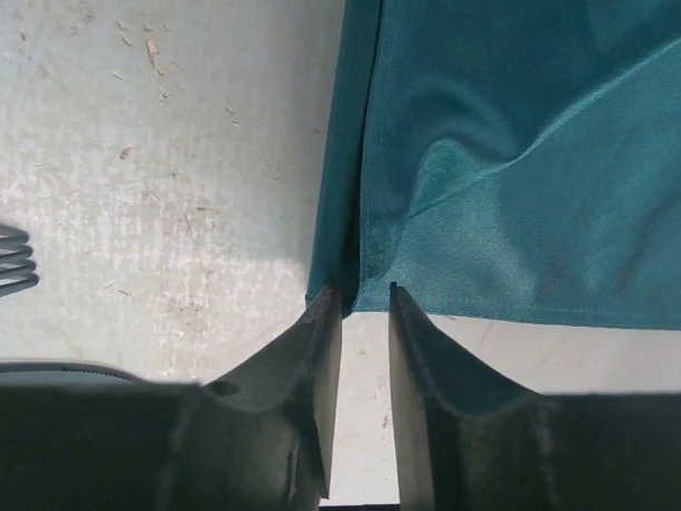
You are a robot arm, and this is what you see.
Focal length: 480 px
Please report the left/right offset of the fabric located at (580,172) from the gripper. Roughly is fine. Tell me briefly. Just about 73 millimetres right.
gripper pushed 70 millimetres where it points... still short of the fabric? no
